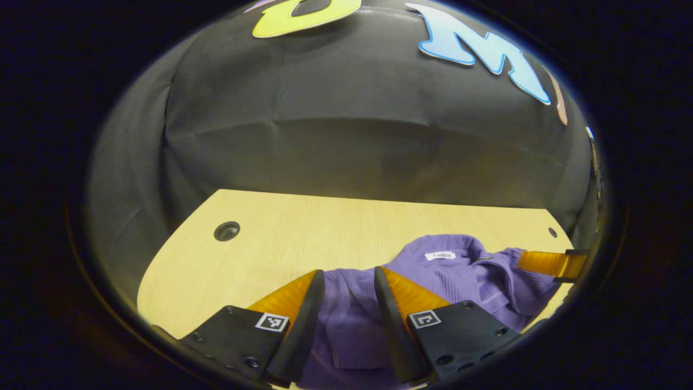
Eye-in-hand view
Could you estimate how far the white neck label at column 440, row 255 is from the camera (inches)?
~8.4 in.
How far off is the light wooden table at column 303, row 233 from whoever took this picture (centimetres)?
~27.8 cm.
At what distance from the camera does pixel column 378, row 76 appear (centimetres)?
~24.0 cm.
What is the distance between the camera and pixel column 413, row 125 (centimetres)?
~27.8 cm.
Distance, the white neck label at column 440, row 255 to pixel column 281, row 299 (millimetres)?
~217 mm.
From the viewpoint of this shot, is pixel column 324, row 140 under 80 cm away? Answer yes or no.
Yes.
